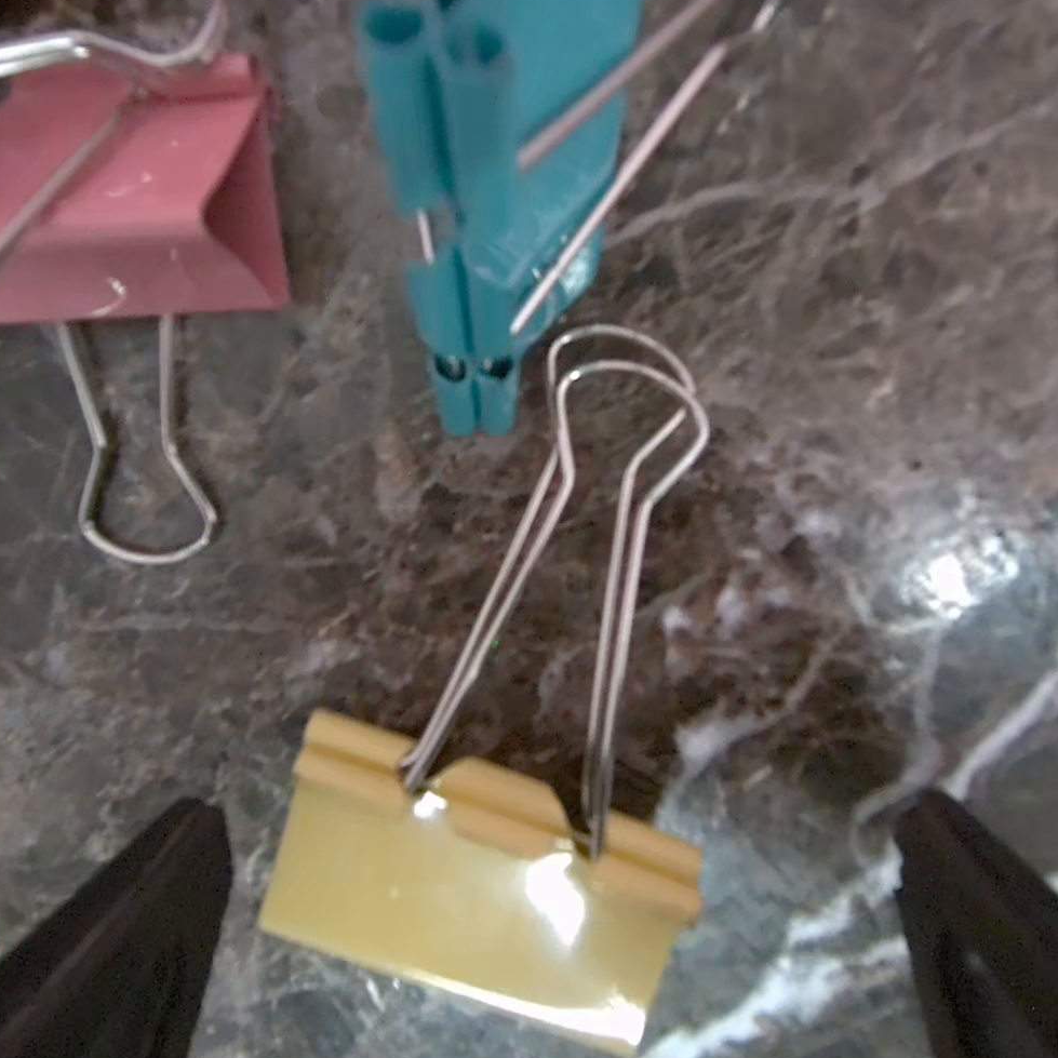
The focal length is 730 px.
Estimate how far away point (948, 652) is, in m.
0.10
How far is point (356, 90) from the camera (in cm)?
9.3
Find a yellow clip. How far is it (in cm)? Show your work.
Location: (476, 888)
Edge pixels: (288, 816), (671, 949)
Apparent size = √((671 - 288)² + (949 - 816)²) = 405 px
Actual size ≈ 5.0 cm
Depth = focal length · actual size / apparent size = 730 · 5.0 / 405 = 9.0 cm
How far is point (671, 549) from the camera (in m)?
0.10
